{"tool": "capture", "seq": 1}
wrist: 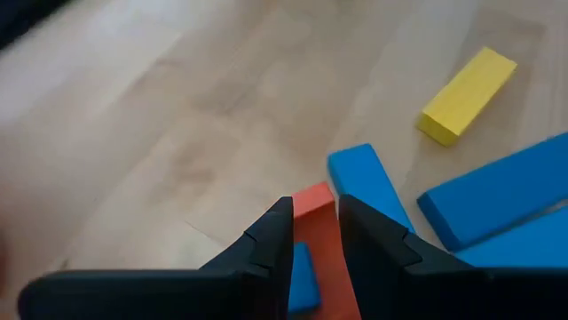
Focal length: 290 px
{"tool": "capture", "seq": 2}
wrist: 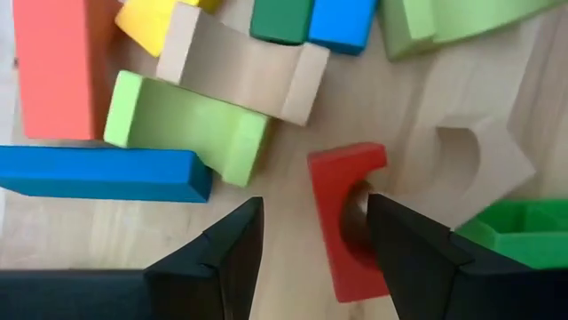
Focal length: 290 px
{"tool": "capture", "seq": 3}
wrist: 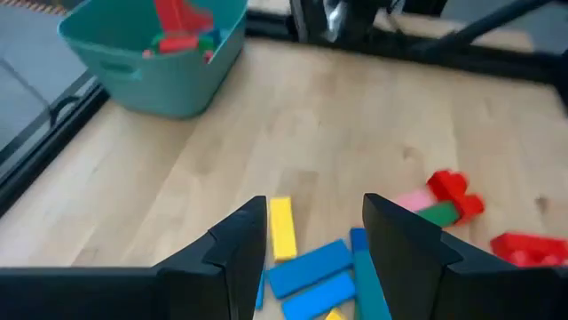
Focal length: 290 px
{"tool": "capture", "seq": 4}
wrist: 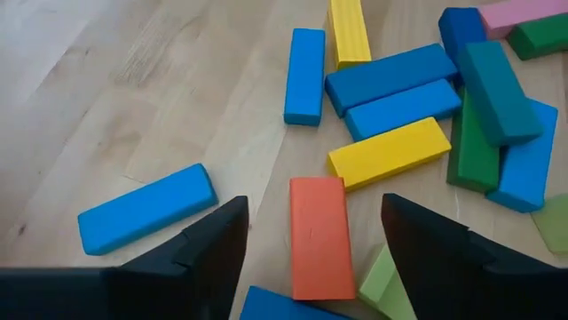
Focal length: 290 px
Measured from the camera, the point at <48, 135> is 0.195 meters away.
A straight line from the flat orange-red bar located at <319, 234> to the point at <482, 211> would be 0.111 meters long.
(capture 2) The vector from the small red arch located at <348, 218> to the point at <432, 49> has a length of 0.084 meters.
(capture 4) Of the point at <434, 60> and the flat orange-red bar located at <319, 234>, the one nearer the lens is the flat orange-red bar located at <319, 234>.
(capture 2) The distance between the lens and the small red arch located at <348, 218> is 0.117 meters.
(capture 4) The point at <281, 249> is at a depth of 0.168 meters.
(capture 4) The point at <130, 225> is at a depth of 0.159 meters.
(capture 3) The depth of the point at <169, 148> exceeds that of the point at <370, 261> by 0.113 meters.
